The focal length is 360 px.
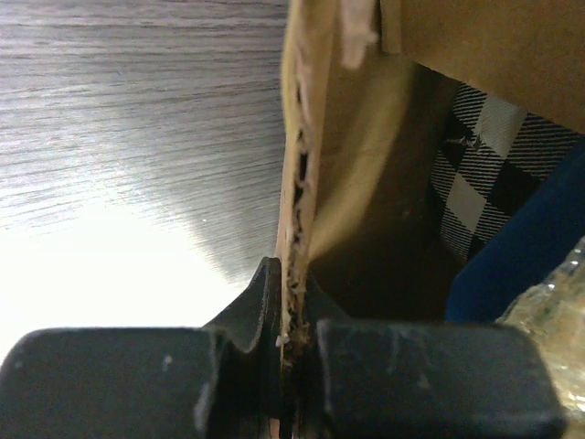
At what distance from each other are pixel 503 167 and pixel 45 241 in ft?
0.587

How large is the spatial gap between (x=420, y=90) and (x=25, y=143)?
144 mm

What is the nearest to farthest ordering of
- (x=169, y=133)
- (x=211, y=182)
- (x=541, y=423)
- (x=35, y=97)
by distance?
1. (x=541, y=423)
2. (x=35, y=97)
3. (x=169, y=133)
4. (x=211, y=182)

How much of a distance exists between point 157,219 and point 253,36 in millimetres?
76

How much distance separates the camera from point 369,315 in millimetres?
214

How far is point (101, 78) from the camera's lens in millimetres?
91

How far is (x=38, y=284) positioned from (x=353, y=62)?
14.2 cm

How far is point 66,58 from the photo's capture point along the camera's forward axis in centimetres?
8.4

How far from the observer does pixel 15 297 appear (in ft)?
0.435

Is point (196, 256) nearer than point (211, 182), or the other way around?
point (211, 182)

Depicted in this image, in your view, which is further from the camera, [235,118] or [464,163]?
[464,163]

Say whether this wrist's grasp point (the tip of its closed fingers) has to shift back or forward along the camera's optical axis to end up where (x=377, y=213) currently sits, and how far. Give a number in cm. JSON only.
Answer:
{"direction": "forward", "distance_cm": 4.4}

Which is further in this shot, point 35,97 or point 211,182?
point 211,182

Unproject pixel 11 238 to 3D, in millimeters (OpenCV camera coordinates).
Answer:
(-90, 5, 113)

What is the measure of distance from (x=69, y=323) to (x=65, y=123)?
10.5 centimetres

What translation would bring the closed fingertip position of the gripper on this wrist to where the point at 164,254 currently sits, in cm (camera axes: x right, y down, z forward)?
(-5.3, -0.4, 0.8)

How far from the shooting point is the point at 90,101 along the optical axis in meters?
0.094

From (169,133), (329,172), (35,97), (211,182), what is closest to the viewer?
(35,97)

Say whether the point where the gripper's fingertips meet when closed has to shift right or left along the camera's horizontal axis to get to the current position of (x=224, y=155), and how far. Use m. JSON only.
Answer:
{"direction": "left", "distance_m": 0.022}

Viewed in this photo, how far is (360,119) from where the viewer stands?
0.148 meters

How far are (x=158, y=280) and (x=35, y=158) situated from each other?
85 millimetres

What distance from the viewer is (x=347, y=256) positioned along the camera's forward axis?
7.93 inches

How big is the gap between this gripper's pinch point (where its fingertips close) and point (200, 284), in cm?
6.4

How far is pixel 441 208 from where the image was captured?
19.5cm

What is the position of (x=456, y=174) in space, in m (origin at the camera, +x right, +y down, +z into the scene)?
(0.081, -0.023, 0.177)

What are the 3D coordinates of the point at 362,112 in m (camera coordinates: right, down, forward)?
(0.028, -0.044, 0.146)

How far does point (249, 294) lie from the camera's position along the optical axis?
0.333ft
